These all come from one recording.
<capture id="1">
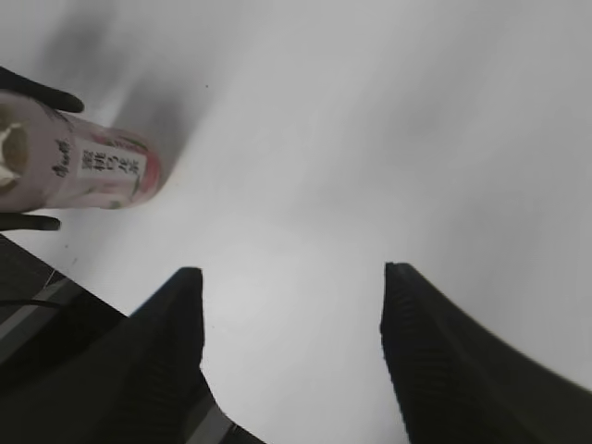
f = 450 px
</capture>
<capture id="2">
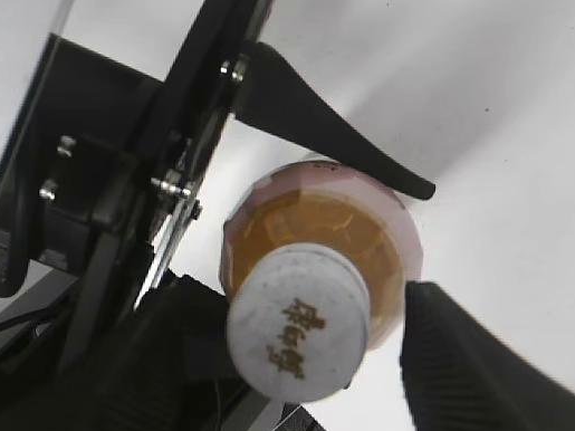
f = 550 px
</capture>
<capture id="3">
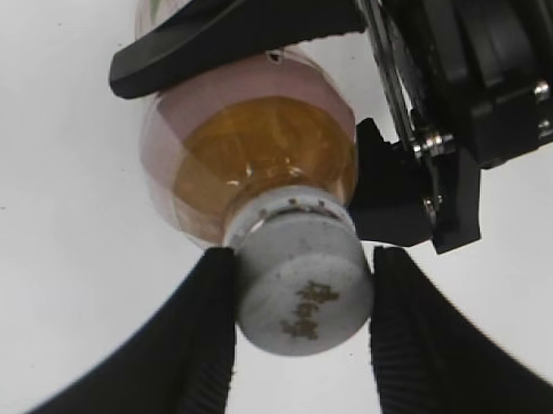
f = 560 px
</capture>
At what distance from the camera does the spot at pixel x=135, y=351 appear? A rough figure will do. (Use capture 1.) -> About 79 millimeters.
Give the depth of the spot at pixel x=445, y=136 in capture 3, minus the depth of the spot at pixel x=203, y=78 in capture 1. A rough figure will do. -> -238 millimeters.
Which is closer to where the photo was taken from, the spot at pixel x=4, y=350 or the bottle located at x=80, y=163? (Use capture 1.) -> The bottle located at x=80, y=163.
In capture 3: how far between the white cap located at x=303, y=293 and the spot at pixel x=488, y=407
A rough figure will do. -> About 50 millimeters.
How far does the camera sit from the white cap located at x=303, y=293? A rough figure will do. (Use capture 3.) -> About 113 millimeters.
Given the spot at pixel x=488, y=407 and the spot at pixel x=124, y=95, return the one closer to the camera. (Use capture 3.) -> The spot at pixel x=488, y=407.
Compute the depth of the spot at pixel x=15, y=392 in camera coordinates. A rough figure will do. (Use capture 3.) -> About 395 millimeters.
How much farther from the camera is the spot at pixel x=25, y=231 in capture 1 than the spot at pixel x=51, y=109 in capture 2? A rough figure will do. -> 260 millimeters.
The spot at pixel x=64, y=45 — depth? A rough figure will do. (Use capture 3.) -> About 291 millimeters.
